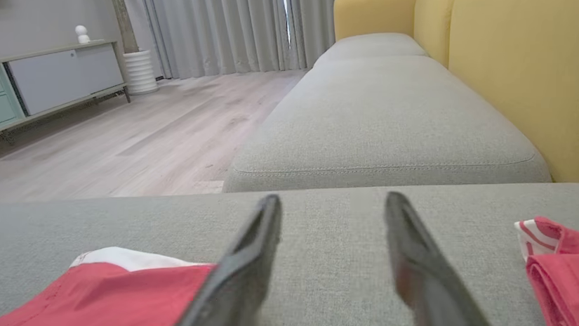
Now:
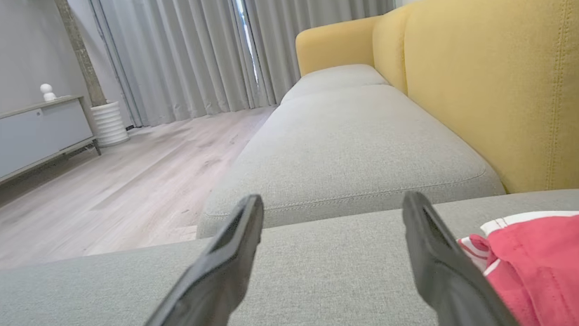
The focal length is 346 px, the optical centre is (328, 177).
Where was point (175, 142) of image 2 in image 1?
[203, 97]
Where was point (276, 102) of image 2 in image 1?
[307, 66]
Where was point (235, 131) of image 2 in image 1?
[263, 92]
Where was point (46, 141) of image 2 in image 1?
[78, 83]
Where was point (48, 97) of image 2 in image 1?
[83, 39]
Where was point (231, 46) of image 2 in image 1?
[266, 3]
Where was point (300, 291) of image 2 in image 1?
[337, 258]
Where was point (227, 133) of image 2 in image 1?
[255, 93]
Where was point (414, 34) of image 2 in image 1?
[465, 4]
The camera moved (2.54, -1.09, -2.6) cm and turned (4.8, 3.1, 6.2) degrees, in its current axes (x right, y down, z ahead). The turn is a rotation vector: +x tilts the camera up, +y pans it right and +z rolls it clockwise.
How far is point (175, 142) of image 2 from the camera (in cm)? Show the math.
Match in image 1: (203, 97)
Lens distortion: small
Without the rotation = (203, 97) rotated by (-4.8, -3.1, -6.2) degrees = (177, 141)
Parallax in x = 177 − 175 = 2 px, too small to triangulate
Depth by eye ≈ 274.7 cm
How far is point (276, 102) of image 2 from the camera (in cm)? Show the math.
Match in image 1: (307, 66)
Lens distortion: small
Without the rotation = (307, 66) rotated by (-4.8, -3.1, -6.2) degrees = (279, 100)
Parallax in x = 279 − 276 = 3 px, too small to triangulate
Depth by eye ≈ 363.8 cm
